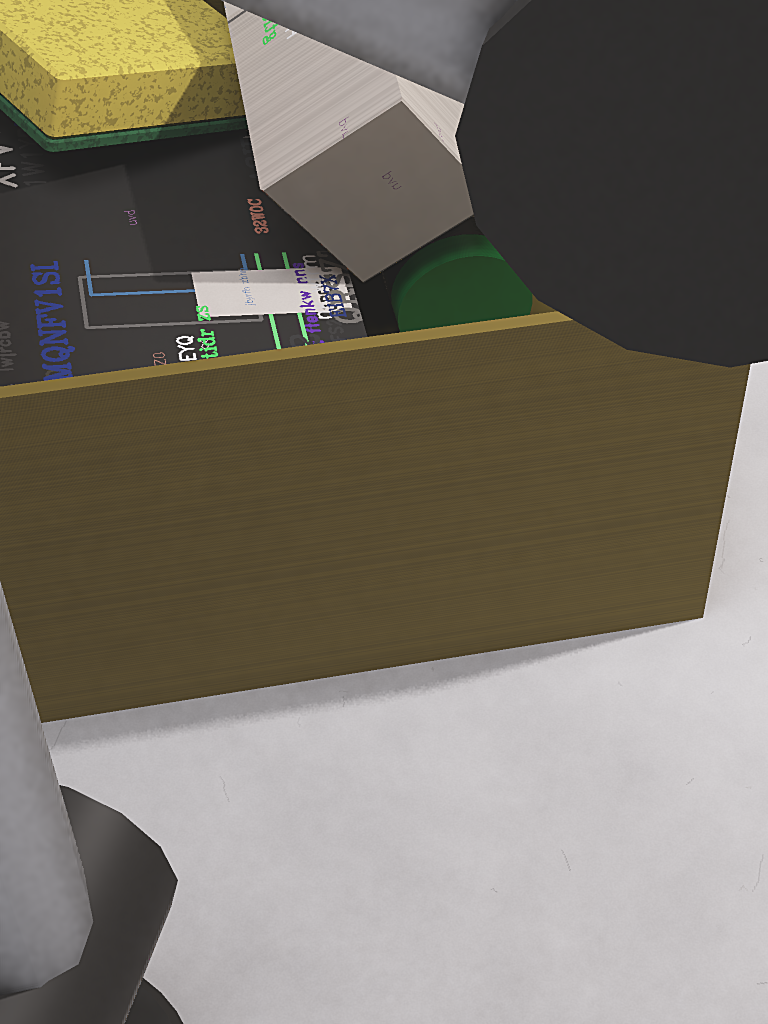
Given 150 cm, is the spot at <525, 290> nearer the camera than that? yes
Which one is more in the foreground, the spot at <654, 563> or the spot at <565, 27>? spot at <565, 27>
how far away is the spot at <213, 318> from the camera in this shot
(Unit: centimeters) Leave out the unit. 79.2
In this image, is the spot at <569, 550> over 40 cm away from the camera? yes
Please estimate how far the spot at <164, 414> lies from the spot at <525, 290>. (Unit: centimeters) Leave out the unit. 26.0
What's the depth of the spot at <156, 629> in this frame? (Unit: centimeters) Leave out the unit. 70.7
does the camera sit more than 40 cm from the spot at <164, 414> yes
